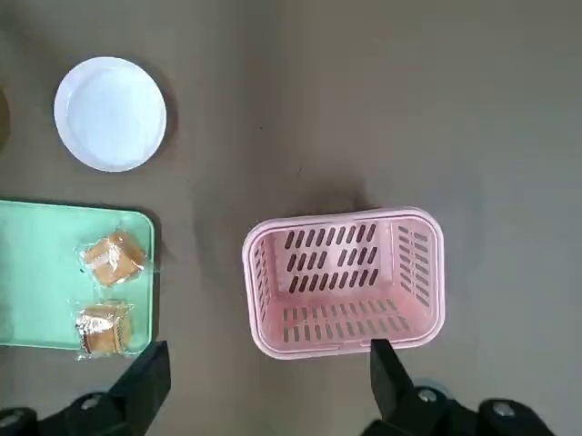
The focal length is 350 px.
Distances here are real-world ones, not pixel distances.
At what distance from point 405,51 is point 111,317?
67.0 centimetres

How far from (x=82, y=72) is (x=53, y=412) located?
63.2cm

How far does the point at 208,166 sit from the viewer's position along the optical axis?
60.9 centimetres

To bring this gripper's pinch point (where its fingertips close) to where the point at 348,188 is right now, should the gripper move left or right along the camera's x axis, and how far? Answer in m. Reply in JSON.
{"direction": "right", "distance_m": 0.108}

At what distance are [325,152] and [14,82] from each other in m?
0.53

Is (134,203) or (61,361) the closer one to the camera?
(134,203)

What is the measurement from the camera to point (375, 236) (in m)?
0.63

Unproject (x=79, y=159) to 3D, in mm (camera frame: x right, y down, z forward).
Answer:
(-358, -102, 589)

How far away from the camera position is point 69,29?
574mm

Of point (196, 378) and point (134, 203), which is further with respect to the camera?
point (196, 378)

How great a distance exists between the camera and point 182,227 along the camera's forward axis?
0.62m

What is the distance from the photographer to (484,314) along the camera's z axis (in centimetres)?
65.5

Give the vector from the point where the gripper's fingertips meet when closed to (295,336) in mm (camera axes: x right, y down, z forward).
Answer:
(13, 125, 383)

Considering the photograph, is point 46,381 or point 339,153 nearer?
point 339,153

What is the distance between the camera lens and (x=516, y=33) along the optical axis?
0.58m

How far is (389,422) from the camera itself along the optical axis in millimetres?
82

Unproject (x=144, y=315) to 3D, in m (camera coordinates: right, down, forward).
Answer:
(-0.272, 0.177, 0.644)

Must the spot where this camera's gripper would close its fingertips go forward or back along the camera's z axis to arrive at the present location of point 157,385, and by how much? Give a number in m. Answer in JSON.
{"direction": "back", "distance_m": 0.026}

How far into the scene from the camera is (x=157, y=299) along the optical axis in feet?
2.11

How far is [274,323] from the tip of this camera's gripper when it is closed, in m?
0.42

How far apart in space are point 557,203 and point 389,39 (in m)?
0.42

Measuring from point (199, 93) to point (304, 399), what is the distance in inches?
23.33

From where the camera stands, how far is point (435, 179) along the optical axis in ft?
2.03

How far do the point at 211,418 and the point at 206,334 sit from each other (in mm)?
172

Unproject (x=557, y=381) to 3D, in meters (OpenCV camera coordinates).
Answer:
(0.512, 0.312, 0.675)
